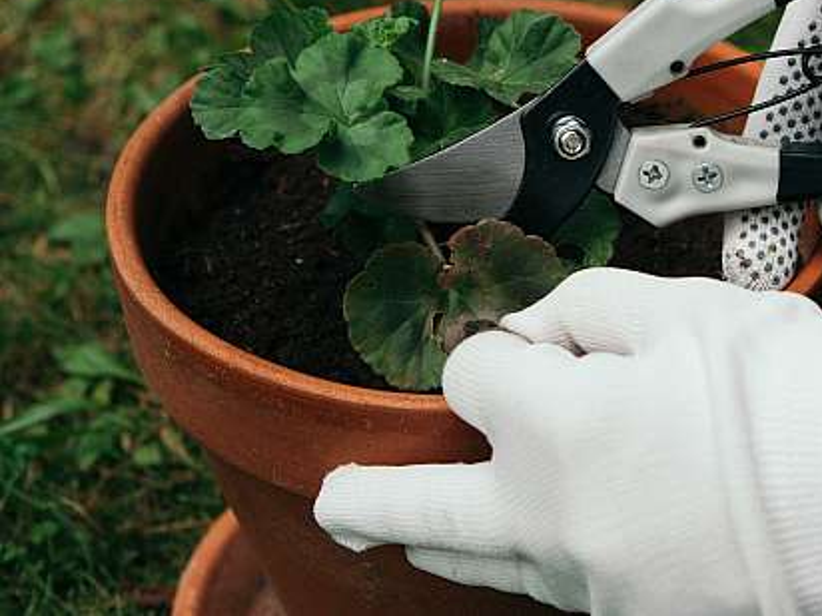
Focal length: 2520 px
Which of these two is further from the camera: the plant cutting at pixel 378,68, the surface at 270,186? The surface at 270,186
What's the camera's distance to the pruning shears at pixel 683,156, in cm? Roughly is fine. 71 cm
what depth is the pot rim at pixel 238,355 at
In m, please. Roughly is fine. 0.68 m
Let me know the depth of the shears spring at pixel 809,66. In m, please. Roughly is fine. 0.71 m
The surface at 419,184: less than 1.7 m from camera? Yes
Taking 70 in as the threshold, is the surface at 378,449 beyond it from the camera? No
